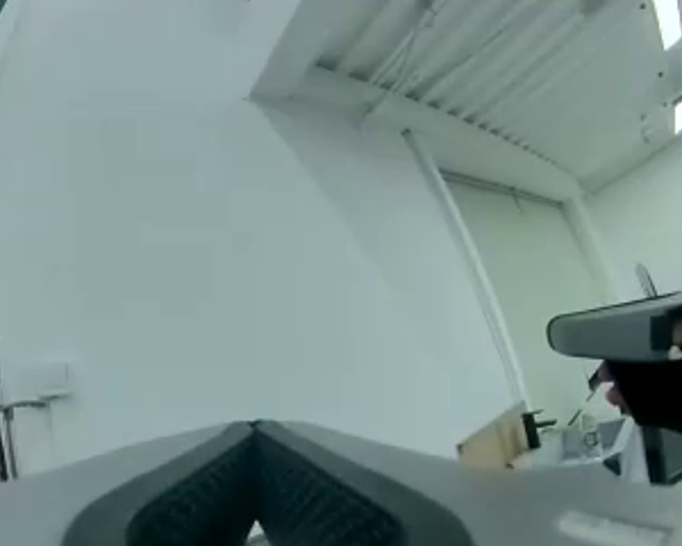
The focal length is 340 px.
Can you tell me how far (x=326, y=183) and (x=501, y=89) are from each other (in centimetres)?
181.4

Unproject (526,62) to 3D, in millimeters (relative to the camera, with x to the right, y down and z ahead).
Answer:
(1354, -1400, 2143)

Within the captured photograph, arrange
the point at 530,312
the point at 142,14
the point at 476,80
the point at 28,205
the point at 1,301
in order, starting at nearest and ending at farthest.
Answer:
the point at 1,301
the point at 28,205
the point at 142,14
the point at 476,80
the point at 530,312

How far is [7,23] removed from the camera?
0.77 metres

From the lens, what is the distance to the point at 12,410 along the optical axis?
50.8 centimetres

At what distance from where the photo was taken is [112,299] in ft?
2.50

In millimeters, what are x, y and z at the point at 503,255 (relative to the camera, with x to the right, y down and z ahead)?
(1251, -122, 2667)

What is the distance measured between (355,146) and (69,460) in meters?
1.72

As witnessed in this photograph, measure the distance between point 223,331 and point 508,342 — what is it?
149.7 cm

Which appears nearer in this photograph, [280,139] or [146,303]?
[146,303]

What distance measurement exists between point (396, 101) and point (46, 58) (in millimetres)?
1895

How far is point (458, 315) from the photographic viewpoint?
1.66m

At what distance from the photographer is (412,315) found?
4.748ft

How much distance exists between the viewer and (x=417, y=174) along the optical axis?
1973 mm

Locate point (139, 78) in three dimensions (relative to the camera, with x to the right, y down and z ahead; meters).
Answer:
(-0.755, -0.787, 1.077)

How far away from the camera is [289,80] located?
1.41 metres

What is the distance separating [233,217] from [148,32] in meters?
1.06

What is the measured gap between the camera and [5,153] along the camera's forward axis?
669mm

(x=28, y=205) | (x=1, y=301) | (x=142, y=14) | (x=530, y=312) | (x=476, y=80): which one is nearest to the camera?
(x=1, y=301)

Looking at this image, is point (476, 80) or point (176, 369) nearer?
point (176, 369)

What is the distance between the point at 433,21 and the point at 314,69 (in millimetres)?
674

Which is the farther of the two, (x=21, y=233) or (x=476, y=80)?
(x=476, y=80)

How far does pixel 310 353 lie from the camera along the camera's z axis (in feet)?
3.53
